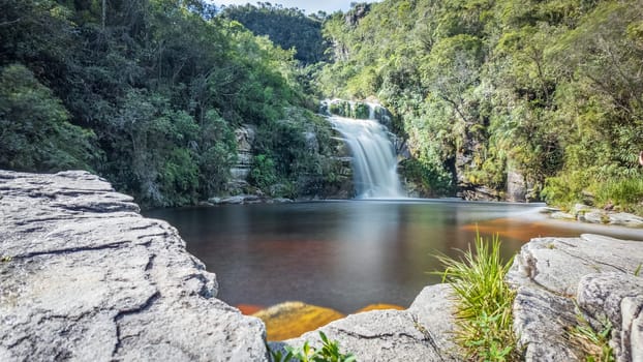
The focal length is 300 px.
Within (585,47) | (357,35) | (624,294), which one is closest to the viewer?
(624,294)

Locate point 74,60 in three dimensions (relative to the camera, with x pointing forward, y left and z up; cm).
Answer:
(1048, 860, 420)

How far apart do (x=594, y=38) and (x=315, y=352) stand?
50.0 feet

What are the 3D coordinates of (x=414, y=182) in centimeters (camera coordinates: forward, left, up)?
(1903, -586, -10)

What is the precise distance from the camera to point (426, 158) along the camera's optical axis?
18875 millimetres

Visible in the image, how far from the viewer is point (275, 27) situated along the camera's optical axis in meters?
51.7

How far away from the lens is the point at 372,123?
2159 centimetres

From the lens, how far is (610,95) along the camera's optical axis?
33.4 ft

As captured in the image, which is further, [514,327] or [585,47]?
[585,47]

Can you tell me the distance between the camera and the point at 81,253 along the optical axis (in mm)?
1760

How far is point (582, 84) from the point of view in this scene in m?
11.1

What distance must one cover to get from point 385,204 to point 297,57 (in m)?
44.0

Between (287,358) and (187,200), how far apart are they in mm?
13363

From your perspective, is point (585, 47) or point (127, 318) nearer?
point (127, 318)

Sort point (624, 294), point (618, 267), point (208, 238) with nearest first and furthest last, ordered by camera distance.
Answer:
point (624, 294) < point (618, 267) < point (208, 238)

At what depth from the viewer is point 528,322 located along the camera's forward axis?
1.70 metres

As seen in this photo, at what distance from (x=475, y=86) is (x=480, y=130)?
3.57 meters

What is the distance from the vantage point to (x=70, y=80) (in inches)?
406

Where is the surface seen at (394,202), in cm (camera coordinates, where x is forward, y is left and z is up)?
(1598, -388, -113)

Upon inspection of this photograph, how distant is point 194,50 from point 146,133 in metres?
5.74

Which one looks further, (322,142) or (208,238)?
(322,142)

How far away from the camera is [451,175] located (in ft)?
59.0

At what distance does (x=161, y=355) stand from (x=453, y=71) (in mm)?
21378
